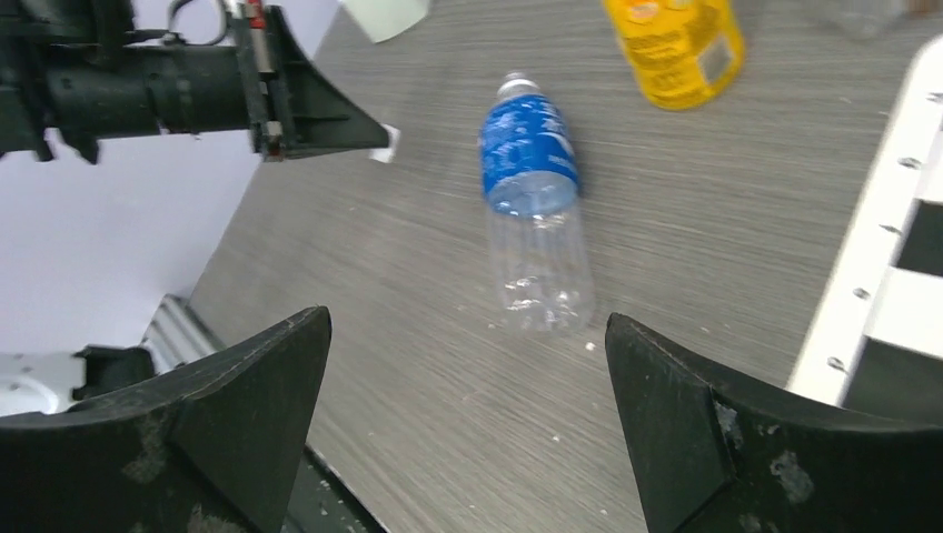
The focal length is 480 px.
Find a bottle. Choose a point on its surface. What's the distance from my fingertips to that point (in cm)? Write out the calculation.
Where the fingertips would meet: at (464, 322), depth ≈ 14.9 cm
Bottle: at (532, 200), depth ≈ 31.5 cm
Forward = object depth − fingertip depth = 31.5 − 14.9 = 16.6 cm
Right of the fingertips ≈ 4.1 cm
Down from the fingertips ≈ -6.1 cm
Straight-line distance = √(forward² + right² + down²) = √(16.6² + 4.1² + (-6.1)²) = 18.2 cm
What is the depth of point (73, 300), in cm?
65.6
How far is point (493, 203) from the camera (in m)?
0.328
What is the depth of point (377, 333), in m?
0.435
